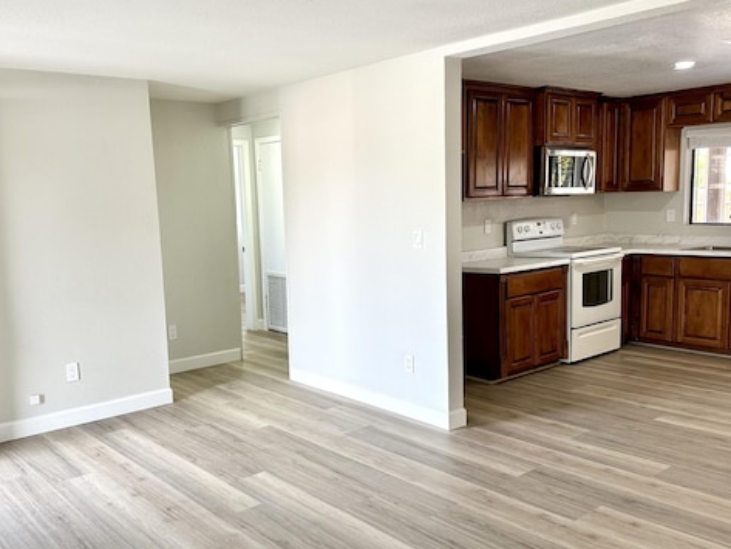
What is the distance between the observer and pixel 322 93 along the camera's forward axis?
201 inches

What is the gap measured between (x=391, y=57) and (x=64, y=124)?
7.36 feet

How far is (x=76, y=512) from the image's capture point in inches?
130

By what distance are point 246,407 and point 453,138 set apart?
2.43m

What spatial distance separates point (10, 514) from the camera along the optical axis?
10.8ft

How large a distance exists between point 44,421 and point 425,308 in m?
2.71

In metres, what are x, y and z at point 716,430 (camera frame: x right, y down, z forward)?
(2.18, 0.98, 4.38)

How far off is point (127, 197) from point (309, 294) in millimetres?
1606

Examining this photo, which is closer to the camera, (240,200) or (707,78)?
(707,78)

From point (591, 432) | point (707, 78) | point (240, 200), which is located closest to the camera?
point (591, 432)

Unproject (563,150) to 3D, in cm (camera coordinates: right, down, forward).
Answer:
(175, -110, 619)

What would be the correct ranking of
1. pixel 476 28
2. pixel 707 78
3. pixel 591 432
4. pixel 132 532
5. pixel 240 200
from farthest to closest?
pixel 240 200, pixel 707 78, pixel 591 432, pixel 476 28, pixel 132 532

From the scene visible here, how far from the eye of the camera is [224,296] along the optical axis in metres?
6.28

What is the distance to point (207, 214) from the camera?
6145 millimetres

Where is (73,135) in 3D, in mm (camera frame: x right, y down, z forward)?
(-1996, -951, 4528)

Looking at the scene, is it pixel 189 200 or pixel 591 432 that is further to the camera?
pixel 189 200

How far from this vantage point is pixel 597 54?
4632 mm

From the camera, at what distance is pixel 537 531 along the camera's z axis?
3.10m

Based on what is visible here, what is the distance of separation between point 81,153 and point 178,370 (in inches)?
88.9

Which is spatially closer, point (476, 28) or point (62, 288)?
point (476, 28)

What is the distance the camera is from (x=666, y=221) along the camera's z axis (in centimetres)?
713

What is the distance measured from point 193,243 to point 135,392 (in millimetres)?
1617

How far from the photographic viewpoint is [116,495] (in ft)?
11.5
